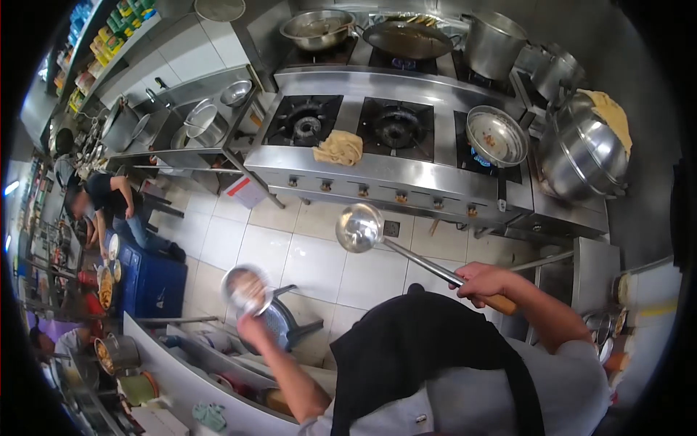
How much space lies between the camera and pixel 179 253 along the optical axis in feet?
5.036

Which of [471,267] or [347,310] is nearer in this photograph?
[471,267]

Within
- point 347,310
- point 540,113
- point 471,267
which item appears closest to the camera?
point 471,267

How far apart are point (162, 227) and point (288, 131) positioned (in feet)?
6.136

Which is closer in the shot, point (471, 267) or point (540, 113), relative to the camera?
point (471, 267)

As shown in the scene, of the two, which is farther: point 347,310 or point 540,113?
point 347,310

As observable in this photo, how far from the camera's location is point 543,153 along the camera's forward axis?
0.690 meters

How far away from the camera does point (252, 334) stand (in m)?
0.465

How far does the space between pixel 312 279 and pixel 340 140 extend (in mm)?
994

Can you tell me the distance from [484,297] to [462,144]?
65.9 centimetres

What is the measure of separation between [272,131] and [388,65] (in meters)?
0.626

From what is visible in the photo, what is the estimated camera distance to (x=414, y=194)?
0.855m

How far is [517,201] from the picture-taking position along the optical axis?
0.805 m

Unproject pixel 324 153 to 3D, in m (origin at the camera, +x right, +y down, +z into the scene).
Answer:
(-0.085, -0.229, 0.792)

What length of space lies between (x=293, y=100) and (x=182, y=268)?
1678mm

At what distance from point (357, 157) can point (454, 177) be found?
0.370m

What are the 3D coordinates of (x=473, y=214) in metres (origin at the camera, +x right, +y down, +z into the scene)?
(0.519, -0.007, 0.822)

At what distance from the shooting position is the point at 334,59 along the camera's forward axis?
2.756 feet

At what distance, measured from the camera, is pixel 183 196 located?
1.787m

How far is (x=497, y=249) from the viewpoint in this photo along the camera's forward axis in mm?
1309

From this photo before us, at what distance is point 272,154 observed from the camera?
84.0 cm

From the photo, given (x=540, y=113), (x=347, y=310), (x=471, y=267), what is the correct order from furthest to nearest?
(x=347, y=310), (x=540, y=113), (x=471, y=267)

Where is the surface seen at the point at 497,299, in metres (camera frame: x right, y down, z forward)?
(0.275, 0.154, 0.324)
